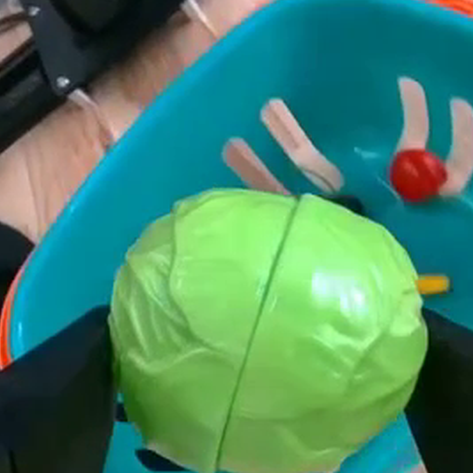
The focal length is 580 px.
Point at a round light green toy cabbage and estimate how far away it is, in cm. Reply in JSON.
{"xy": [266, 319], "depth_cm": 8.0}
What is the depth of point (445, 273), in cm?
26.1
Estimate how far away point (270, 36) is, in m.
0.25
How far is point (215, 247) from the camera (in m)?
0.09
